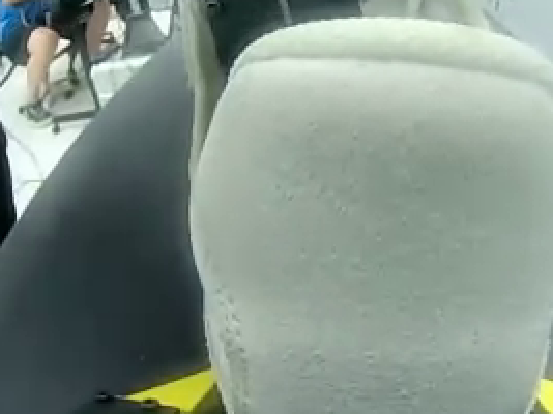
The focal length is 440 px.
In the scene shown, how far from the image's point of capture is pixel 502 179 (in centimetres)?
5.8

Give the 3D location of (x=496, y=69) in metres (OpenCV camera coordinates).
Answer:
(0.032, -0.021, 0.057)

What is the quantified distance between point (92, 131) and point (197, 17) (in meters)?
0.22

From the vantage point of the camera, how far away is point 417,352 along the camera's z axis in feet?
0.22

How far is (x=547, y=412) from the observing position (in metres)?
0.07

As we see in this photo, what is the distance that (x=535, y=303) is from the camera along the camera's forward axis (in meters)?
0.06

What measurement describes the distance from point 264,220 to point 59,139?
2.30m

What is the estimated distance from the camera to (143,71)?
38.4 centimetres

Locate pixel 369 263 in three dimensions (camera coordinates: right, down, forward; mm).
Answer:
(14, 9, 65)

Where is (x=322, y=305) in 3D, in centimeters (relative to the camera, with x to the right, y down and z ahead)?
(0.7, 1.6, 6.9)

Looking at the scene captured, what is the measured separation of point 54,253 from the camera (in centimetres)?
20.5

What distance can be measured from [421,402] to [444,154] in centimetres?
4.3

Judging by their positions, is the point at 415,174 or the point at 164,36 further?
the point at 164,36

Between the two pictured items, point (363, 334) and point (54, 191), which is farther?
point (54, 191)

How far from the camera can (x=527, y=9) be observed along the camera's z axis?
32.9 cm

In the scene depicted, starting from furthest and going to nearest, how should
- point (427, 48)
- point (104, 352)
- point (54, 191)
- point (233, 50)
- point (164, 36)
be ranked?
1. point (164, 36)
2. point (54, 191)
3. point (104, 352)
4. point (233, 50)
5. point (427, 48)

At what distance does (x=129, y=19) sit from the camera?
1800mm

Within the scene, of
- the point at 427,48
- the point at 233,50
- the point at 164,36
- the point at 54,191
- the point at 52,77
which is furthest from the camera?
the point at 52,77

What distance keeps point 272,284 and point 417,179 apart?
0.093 ft

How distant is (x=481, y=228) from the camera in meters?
0.06

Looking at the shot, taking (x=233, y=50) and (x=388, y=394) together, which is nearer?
(x=388, y=394)

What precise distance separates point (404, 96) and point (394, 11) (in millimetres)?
73
